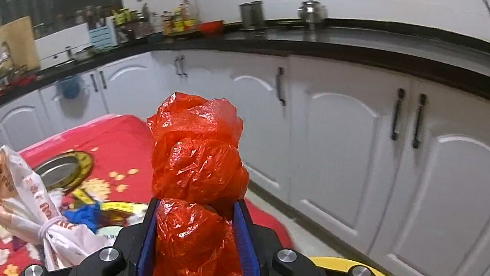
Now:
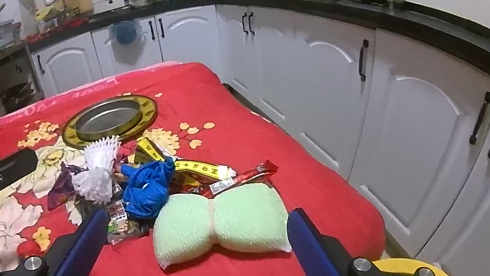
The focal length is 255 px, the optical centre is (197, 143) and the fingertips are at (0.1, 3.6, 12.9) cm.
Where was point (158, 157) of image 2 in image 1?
[89, 202]
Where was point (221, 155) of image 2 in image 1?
[141, 195]
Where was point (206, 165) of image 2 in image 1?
[126, 203]
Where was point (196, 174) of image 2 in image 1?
[118, 211]
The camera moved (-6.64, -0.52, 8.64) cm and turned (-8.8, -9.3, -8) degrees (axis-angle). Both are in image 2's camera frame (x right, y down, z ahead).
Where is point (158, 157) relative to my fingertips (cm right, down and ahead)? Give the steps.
Match in image 1: (89, 202)
Lens distortion: too large to triangulate
Depth by eye ≈ 31.5 cm
Right of the camera ≈ -5.0 cm
Down from the camera ≈ 1.7 cm
From the fingertips = (right, down, depth) − fingertips = (-5.0, 1.7, 31.5) − (0.1, 3.6, 12.9) = (-5.1, -1.9, 18.6) cm
Between the fingers? no
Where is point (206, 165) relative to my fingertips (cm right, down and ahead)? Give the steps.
Match in image 1: (126, 203)
Lens distortion: too large to triangulate
Depth by eye ≈ 30.9 cm
Right of the camera = (x − centre x) × depth / focal length = (206 − 197) × 30.9 / 255 = 1.1 cm
Down from the camera = (y − centre y) × depth / focal length = (165 − 143) × 30.9 / 255 = 2.7 cm
From the fingertips = (right, down, depth) − fingertips = (1.1, 2.7, 30.9) − (0.1, 3.6, 12.9) = (1.0, -0.9, 18.0) cm
Between the fingers? no
